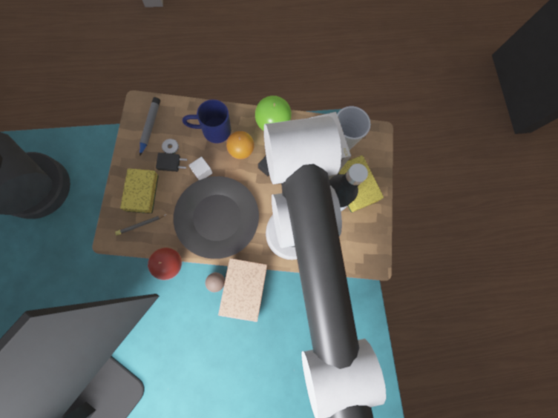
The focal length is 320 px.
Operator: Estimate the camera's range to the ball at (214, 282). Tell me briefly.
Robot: The ball at (214, 282) sits about 62.9 centimetres away.
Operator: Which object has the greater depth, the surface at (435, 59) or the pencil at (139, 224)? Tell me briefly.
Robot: The surface at (435, 59) lies farther out.
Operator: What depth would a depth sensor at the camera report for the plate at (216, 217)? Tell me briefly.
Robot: Maybe 69.1 centimetres.
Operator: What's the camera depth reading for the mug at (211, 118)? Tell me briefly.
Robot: The depth is 74.1 centimetres.
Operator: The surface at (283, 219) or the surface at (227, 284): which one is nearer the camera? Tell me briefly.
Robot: The nearer one is the surface at (283, 219).
